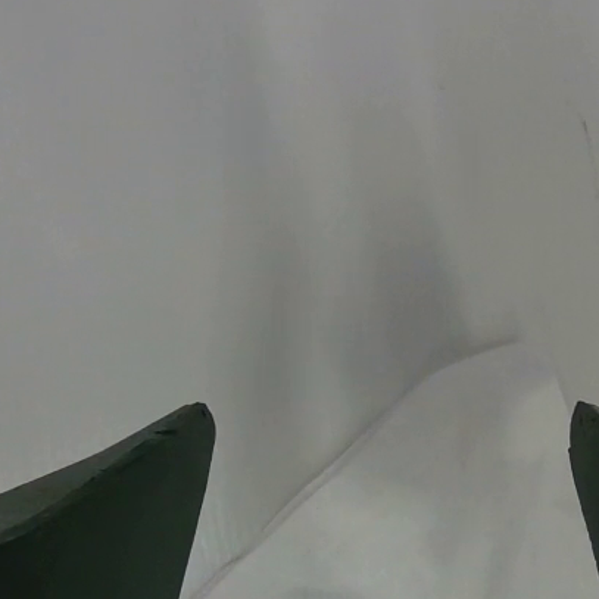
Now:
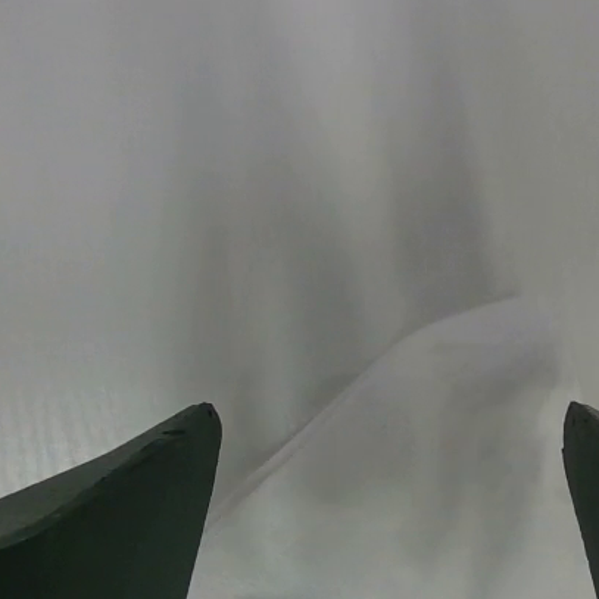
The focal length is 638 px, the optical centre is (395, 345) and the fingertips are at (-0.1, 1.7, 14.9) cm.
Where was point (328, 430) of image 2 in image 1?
[365, 452]
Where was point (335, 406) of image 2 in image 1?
[371, 433]
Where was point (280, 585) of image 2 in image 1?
[329, 579]
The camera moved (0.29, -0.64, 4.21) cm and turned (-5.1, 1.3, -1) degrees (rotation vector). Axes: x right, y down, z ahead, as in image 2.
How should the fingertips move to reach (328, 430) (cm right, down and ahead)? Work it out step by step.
Same point in image 1: (365, 452)
Lens distortion: small
Corrected for the turn = (365, 452) rotated by (5.1, -1.3, 1) degrees = (350, 394)
Parallax in y = 394 - 430 = -36 px
Pixels from centre = 394 - 345 = 49 px
Depth = (focal length * move down - pixels from centre * move ahead) / parallax = (638 * (-0.64) - 49 * 4.21) / (-36) = (-408.32 - 206.29) / (-36) = -614.61 / (-36) = 17.1 cm
Right of the camera = (x - centre x) * depth / focal length = (328 - 395) * 17.1 / 638 = -1.8 cm
Down from the camera = (y - centre y) * depth / focal length = (430 - 345) * 17.1 / 638 = 2.3 cm
From the fingertips = (right, down, depth) - fingertips = (-1.8, 2.3, 17.1) - (-0.1, 1.7, 14.9) = (-1.7, 0.6, 2.2) cm
Between the fingers? no
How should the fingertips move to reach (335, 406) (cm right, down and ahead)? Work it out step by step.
Same point in image 1: (371, 433)
Lens distortion: small
Corrected for the turn = (371, 433) rotated by (5.1, -1.3, 1) degrees = (356, 375)
Parallax in y = 375 - 406 = -31 px
Pixels from centre = 375 - 345 = 30 px
Depth = (focal length * move down - pixels from centre * move ahead) / parallax = (638 * (-0.64) - 30 * 4.21) / (-31) = (-408.32 - 126.3) / (-31) = -534.62 / (-31) = 17.2 cm
Right of the camera = (x - centre x) * depth / focal length = (335 - 395) * 17.2 / 638 = -1.6 cm
Down from the camera = (y - centre y) * depth / focal length = (406 - 345) * 17.2 / 638 = 1.6 cm
From the fingertips = (right, down, depth) - fingertips = (-1.6, 1.6, 17.2) - (-0.1, 1.7, 14.9) = (-1.5, -0.1, 2.3) cm
Between the fingers? maybe
